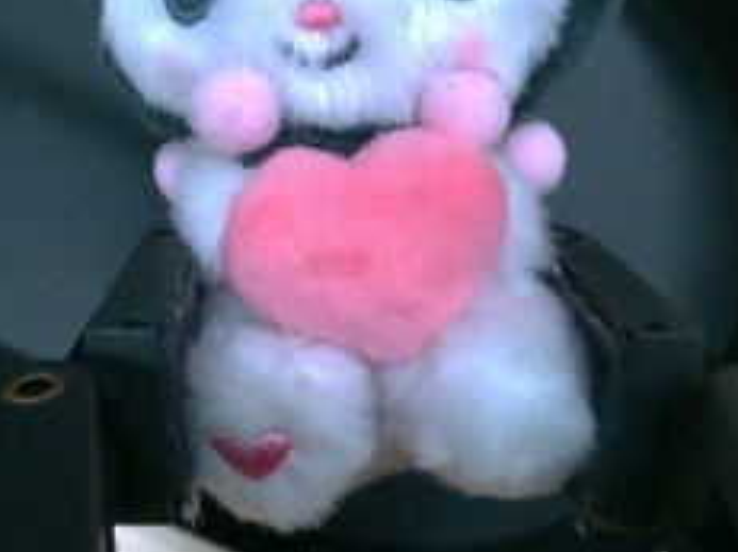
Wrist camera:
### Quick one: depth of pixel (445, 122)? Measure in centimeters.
6.8 cm.

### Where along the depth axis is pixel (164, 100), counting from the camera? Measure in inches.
2.9 in.

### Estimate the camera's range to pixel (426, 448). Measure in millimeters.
74 mm.

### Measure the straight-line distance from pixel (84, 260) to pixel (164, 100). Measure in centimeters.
8.5 cm.

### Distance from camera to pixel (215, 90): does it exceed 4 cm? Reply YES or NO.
YES.

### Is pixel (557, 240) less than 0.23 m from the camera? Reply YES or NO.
YES.

